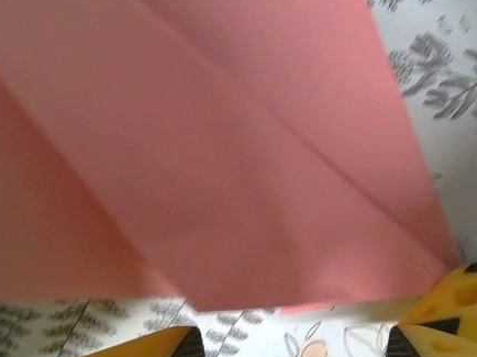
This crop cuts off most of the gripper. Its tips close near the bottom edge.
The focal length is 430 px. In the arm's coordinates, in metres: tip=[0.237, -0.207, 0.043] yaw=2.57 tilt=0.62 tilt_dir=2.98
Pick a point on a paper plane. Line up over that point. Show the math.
Paper plane: pixel (208, 144)
Going straight down, the gripper lands at: (241, 299)
Error right in the image ≈ -0.007 m
Error up in the image ≈ 0.042 m
Image right, in the arm's axes = (cos(yaw), sin(yaw)) = (cos(2.57), sin(2.57)) = (-0.841, 0.541)
Image up, in the arm's axes = (-sin(yaw), cos(yaw)) = (-0.541, -0.841)
Move = error right · image right + error up · image up = -0.007 · (-0.841, 0.541) + 0.042 · (-0.541, -0.841) = (-0.017, -0.039) m
Goal = tip + move = (0.237, -0.207) + (-0.017, -0.039) = (0.220, -0.246) m
Distance to move = √((-0.017)² + (-0.039)²) = 0.043 m
Lined up before the move (within 0.02 m)? 0.043 ≥ 0.02, so no
